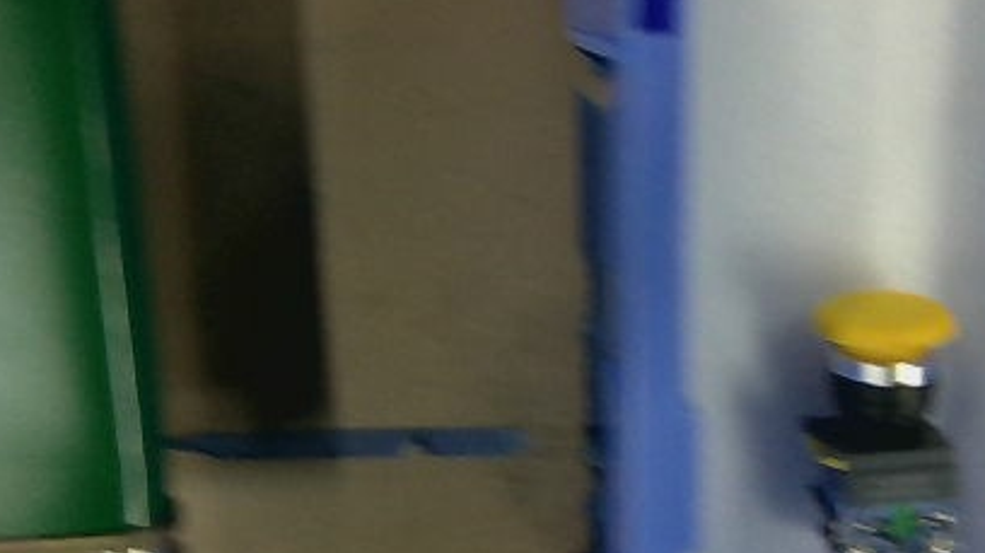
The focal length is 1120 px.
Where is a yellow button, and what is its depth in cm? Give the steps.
Pixel: (884, 327)
Endpoints: (817, 327), (959, 327)
Apparent span = 959 - 817 = 142 px
Real span ~ 4.2 cm
Distance = focal length * real span / apparent span = 1120 * 4.2 / 142 = 33.1 cm
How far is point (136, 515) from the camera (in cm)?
28.9
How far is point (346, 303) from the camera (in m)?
0.366
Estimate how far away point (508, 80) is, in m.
0.358
